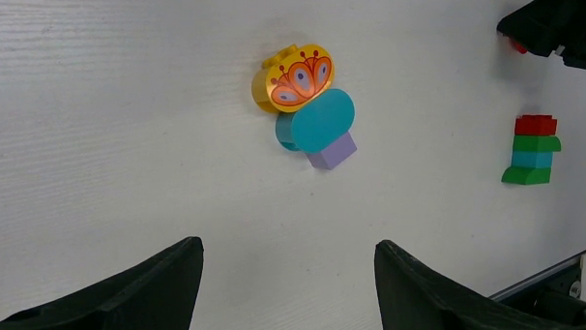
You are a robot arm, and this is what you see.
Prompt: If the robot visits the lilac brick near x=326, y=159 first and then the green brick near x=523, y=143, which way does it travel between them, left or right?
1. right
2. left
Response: 1

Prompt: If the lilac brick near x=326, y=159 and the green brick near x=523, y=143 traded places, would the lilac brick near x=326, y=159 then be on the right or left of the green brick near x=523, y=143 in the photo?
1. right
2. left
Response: 1

